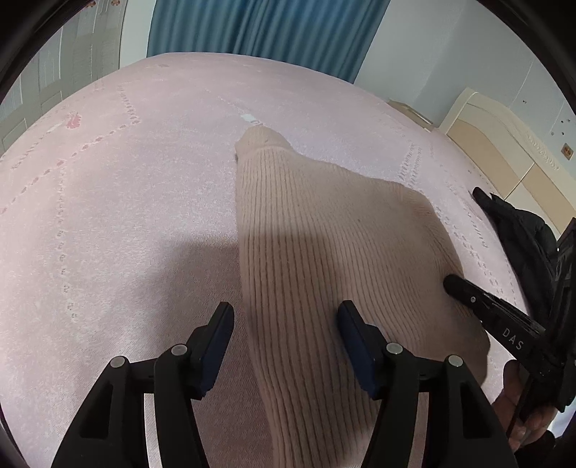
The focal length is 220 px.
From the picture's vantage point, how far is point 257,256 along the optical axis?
0.14m

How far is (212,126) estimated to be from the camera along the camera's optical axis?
10.69 inches

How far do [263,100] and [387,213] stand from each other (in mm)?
354

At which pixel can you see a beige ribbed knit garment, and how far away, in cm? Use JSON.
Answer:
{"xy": [317, 245], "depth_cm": 15.5}

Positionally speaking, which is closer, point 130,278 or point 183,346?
point 183,346

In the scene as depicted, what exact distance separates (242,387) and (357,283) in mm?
103

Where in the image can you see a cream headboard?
(504,143)

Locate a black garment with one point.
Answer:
[518, 230]

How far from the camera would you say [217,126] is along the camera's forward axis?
275mm

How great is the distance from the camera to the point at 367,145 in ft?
1.27

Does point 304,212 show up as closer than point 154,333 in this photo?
No

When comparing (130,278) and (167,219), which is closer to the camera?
(130,278)

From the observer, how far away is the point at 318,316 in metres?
0.12

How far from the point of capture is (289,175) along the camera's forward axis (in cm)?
19.8

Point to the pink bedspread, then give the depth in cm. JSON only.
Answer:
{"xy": [126, 215], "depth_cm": 15.4}

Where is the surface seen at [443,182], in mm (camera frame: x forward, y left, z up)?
(449, -413, 175)

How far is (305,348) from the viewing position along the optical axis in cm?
11.0

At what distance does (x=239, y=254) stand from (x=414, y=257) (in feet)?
0.53

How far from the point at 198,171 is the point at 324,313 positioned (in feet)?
0.59

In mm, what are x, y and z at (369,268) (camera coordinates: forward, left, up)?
(163, -66, -14)

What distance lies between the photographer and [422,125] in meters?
0.95
